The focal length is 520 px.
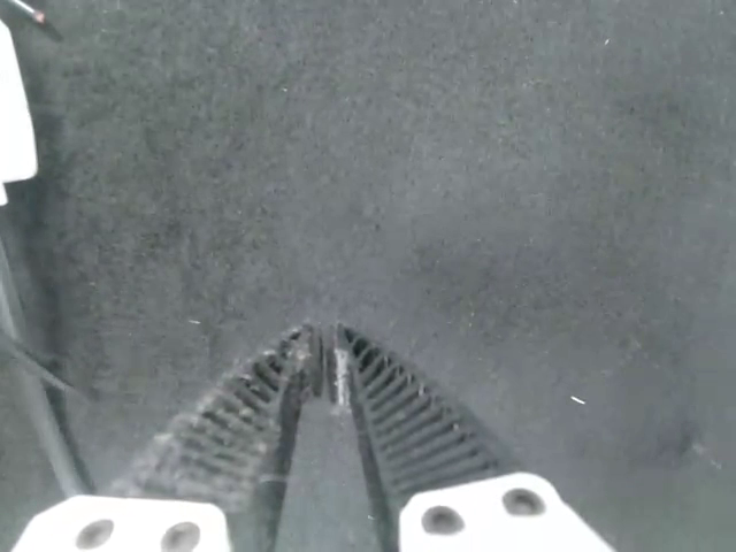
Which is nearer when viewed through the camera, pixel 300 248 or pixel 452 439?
pixel 452 439

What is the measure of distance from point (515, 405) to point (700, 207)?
0.099m

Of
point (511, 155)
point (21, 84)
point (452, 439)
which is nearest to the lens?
point (452, 439)

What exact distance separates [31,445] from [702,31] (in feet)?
0.894

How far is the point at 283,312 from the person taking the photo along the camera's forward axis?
0.179 m

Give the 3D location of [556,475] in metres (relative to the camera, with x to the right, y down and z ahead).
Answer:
(0.072, 0.077, 0.194)

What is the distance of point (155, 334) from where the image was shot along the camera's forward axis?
6.87 inches

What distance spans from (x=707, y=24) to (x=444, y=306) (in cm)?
13.9

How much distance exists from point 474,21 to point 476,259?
0.081 m

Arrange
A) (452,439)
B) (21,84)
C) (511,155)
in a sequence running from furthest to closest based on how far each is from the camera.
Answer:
1. (511,155)
2. (21,84)
3. (452,439)

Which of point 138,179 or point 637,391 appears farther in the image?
point 637,391

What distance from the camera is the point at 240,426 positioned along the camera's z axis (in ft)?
0.305

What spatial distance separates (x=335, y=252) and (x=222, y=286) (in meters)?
0.040

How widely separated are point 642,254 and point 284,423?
0.502 ft

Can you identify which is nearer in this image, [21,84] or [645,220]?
[21,84]

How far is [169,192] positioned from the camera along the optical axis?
17.2cm

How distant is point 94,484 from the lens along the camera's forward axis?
0.577ft

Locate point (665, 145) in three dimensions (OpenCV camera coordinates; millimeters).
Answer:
(109, -44, 189)

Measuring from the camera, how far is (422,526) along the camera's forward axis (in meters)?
0.073

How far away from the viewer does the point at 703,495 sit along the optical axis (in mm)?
201

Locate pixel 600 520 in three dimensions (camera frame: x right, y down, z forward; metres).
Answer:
(0.090, 0.095, 0.197)

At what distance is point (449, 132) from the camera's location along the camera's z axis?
0.180m

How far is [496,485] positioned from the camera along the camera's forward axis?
79mm
